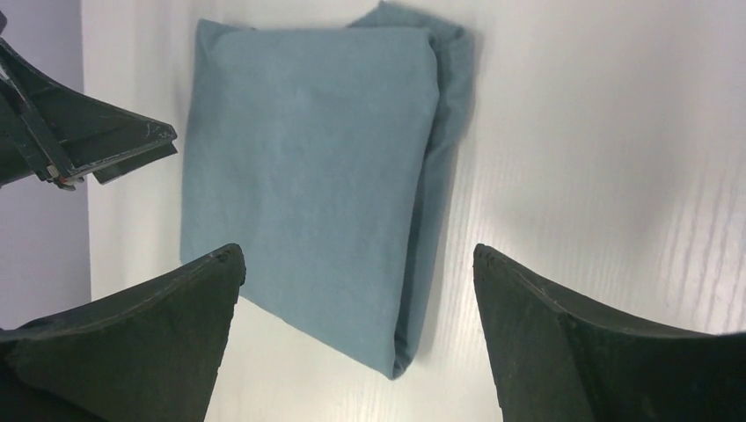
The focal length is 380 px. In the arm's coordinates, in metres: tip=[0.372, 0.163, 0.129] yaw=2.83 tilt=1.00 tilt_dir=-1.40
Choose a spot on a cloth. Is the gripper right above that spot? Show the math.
Cloth: pixel (330, 109)
Where the gripper would land: (464, 231)
Error right in the picture ~ -0.100 m
Error up in the picture ~ 0.088 m
Picture right, in the arm's axes = (cos(yaw), sin(yaw)) = (cos(2.83), sin(2.83)) = (-0.952, 0.307)
Picture up, in the arm's axes = (-sin(yaw), cos(yaw)) = (-0.307, -0.952)
Move = error right * picture right + error up * picture up = -0.100 * (-0.952, 0.307) + 0.088 * (-0.307, -0.952) = (0.068, -0.114) m
New position = tip + move = (0.372, 0.163) + (0.068, -0.114) = (0.440, 0.049) m
Distance to move = sqrt(0.068**2 + (-0.114)**2) = 0.133 m
Lined up (within 0.02 m)? 0.133 >= 0.02, so no
